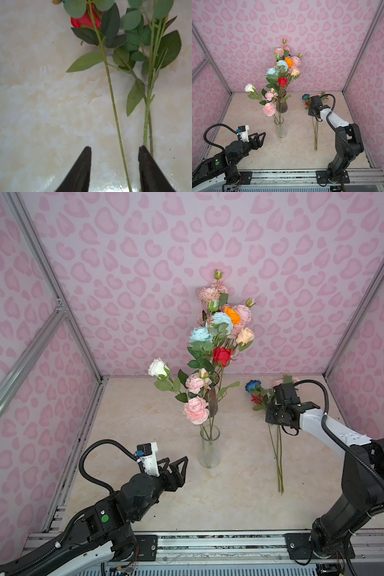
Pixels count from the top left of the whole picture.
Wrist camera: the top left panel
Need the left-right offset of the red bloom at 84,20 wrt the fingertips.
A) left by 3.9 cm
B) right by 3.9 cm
A
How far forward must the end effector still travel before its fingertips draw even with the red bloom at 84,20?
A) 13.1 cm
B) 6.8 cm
A
